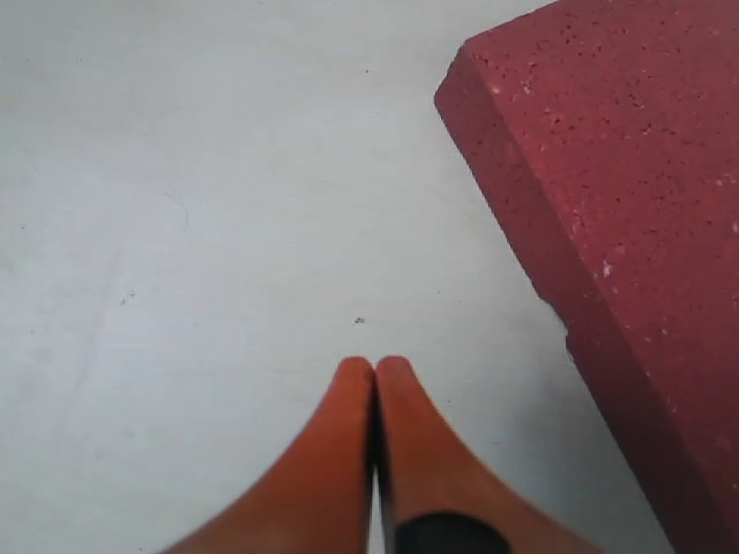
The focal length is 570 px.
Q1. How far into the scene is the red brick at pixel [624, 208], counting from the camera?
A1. Approximately 20.5 centimetres.

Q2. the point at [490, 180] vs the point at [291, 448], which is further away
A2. The point at [490, 180].

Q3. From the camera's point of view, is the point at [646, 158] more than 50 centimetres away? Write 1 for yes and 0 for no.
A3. 0

